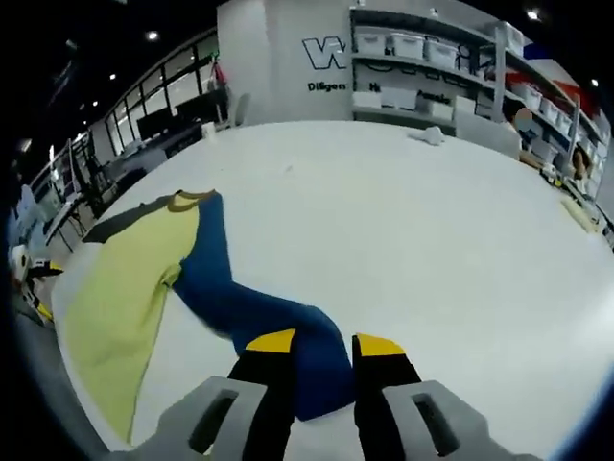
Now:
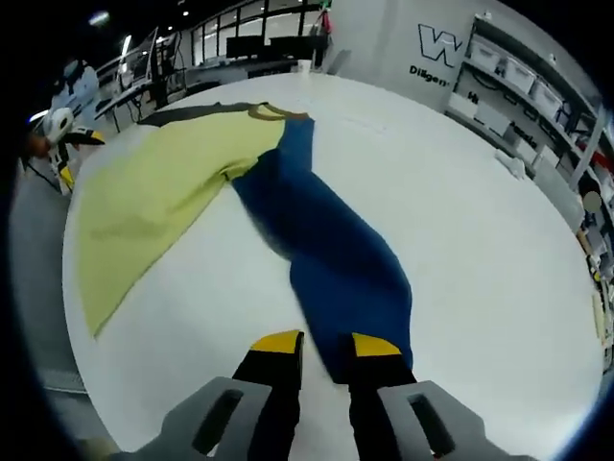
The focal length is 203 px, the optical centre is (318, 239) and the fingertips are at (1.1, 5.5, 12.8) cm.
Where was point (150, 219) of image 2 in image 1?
[126, 338]
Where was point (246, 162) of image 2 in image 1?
[176, 267]
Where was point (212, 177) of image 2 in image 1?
[156, 288]
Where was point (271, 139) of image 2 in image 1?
[190, 232]
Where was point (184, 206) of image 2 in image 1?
[147, 319]
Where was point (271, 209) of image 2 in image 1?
[209, 305]
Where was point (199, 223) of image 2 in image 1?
[162, 331]
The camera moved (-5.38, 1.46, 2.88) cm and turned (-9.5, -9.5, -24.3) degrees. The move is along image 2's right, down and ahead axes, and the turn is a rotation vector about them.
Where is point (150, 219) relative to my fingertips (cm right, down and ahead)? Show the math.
In image 1: (126, 338)
Lens distortion: too large to triangulate
Depth by eye ~ 16.2 cm
Right of the camera ~ -18.1 cm
Down from the camera ~ -2.2 cm
From the fingertips = (right, down, depth) - fingertips = (-18.1, -2.2, 16.2) - (1.1, 5.5, 12.8) = (-19.2, -7.7, 3.4) cm
If I closed now, would that point be between the fingertips? no
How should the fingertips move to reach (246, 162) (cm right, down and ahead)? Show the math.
In image 1: (176, 267)
Lens distortion: significant, but it mostly cancels in the depth
Corrected for the turn = (176, 267) rotated by (9.5, 9.5, 24.3) degrees = (227, 184)
Disparity in y = 184 - 162 = 22 px
Pixels from centre = 184 - 239 = -55 px
Depth = (focal length * move down - pixels from centre * move ahead) / disparity = (203 * 1.46 - (-55) * 2.88) / 22 = (296.38 - (-158.4)) / 22 = 454.78 / 22 = 20.7 cm
Right of the camera ~ -8.1 cm
Down from the camera ~ -8.7 cm
From the fingertips = (right, down, depth) - fingertips = (-8.1, -8.7, 20.7) - (1.1, 5.5, 12.8) = (-9.2, -14.2, 7.9) cm
If I closed now, would that point be between the fingertips? no
